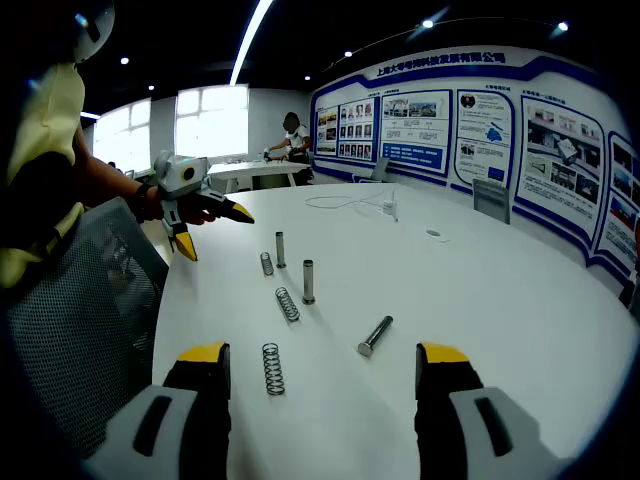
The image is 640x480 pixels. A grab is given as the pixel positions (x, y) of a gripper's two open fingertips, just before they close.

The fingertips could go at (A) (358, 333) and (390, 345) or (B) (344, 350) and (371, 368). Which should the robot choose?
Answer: A

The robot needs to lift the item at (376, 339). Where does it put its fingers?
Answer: [[364, 328], [390, 343]]

